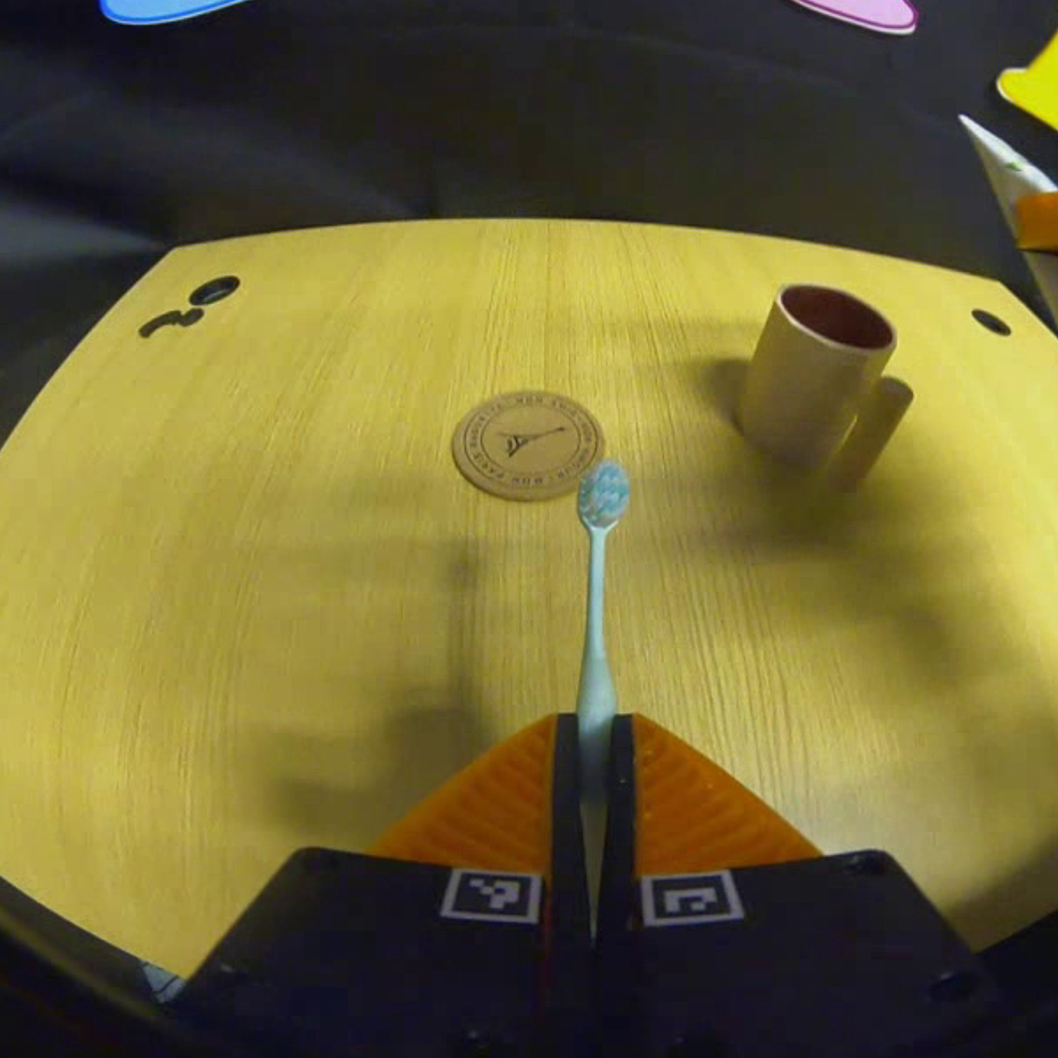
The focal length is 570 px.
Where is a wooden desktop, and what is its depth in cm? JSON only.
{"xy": [214, 571], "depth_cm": 24.7}
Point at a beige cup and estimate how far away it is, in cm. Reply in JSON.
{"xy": [809, 375], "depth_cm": 29.7}
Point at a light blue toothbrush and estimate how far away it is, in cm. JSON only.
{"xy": [596, 606], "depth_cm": 15.5}
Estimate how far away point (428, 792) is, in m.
0.194
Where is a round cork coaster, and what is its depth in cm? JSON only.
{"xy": [529, 444], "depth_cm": 33.2}
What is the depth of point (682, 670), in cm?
24.9
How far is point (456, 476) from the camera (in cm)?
31.1
